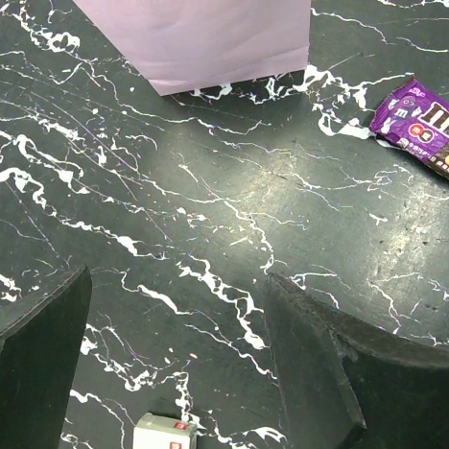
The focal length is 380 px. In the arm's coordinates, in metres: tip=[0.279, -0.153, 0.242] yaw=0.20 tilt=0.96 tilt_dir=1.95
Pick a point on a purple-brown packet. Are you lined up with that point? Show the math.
Purple-brown packet: pixel (440, 134)
Spot straight below the gripper: (235, 268)
Offset right in the image ≈ 0.171 m
Offset up in the image ≈ 0.111 m
Image right, in the arm's axes = (cos(yaw), sin(yaw)) = (cos(0.20), sin(0.20)) = (0.980, 0.199)
Image up, in the arm's axes = (-sin(yaw), cos(yaw)) = (-0.199, 0.980)
Move = offset right × image right + offset up × image up = 0.171 × (0.980, 0.199) + 0.111 × (-0.199, 0.980) = (0.145, 0.143) m
Target = tip + move = (0.279, -0.153) + (0.145, 0.143) = (0.424, -0.010) m
Length of the move = √(0.145² + 0.143²) = 0.204 m
Lined up (within 0.02 m)? 0.204 ≥ 0.02, so no
